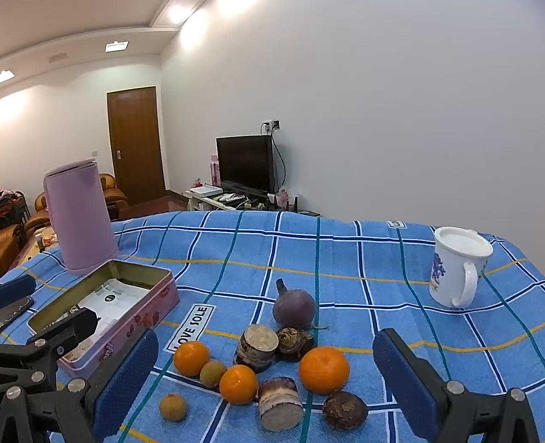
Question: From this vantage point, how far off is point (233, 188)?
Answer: Approximately 2.362 m.

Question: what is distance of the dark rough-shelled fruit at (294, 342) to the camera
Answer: Approximately 0.247 m.

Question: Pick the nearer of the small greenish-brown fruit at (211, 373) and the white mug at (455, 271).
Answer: The small greenish-brown fruit.

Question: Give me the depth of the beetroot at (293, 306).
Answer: Approximately 0.279 m.

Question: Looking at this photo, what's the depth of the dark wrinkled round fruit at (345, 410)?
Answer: Approximately 0.164 m.

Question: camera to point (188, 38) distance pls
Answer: Approximately 2.750 m.

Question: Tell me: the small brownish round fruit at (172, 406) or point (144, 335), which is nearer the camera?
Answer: Point (144, 335).

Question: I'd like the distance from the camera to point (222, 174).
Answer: Approximately 2.436 m.

